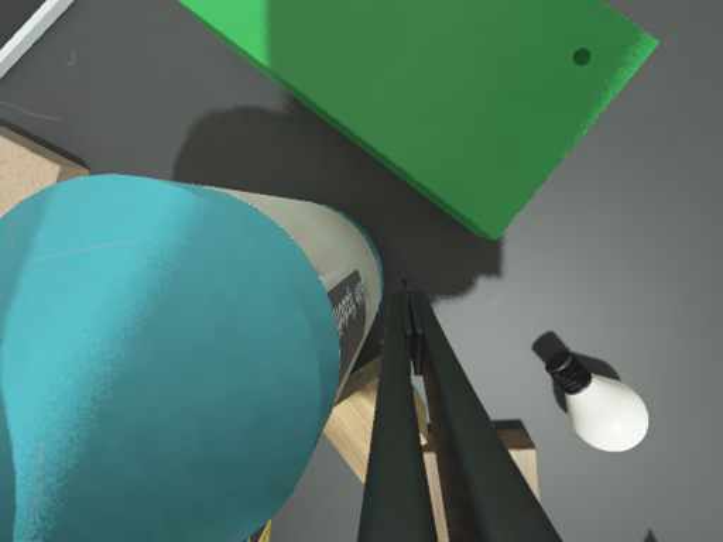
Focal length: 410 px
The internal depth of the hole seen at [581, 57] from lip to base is 0.4 cm.
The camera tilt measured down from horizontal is 79°.
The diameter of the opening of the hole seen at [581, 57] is 0.5 cm.
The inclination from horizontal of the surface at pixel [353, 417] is 0°.
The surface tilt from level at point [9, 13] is 0°.
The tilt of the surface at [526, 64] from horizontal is 0°.
